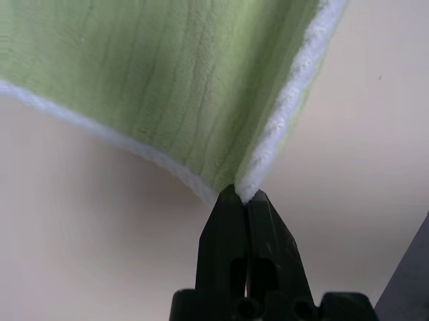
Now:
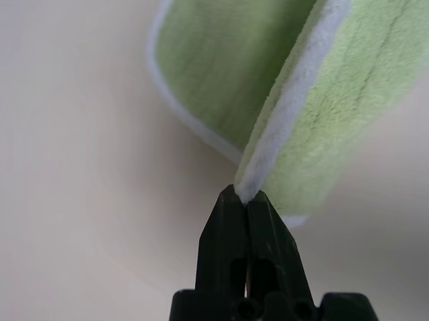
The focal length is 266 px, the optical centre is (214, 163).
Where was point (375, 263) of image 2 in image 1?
hidden
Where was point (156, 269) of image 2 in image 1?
[42, 273]
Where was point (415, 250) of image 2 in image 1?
[284, 181]
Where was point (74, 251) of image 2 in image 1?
out of view
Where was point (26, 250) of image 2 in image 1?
out of view
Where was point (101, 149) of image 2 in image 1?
out of view
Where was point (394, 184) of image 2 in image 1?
hidden
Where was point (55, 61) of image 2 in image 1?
out of view
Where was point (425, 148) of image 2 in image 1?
hidden
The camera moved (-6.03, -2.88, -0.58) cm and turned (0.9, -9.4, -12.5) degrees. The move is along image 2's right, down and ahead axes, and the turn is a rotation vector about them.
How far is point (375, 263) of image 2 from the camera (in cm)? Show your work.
In image 1: hidden, so can't triangulate
Depth ≈ 17.8 cm
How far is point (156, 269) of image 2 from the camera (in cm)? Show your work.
In image 1: (42, 273)
Lens distortion: small
Without the rotation = (42, 273) rotated by (-0.9, 9.4, 12.5) degrees = (80, 236)
Disparity in x = 80 - 156 = -76 px
Pixels from centre = 80 - 214 = -134 px
Depth = (focal length · move right - pixels from centre · move ahead) / disparity = (266 · (-6.03) - (-134) · (-0.58)) / (-76) = (-1603.98 - 77.72) / (-76) = -1681.7 / (-76) = 22.1 cm
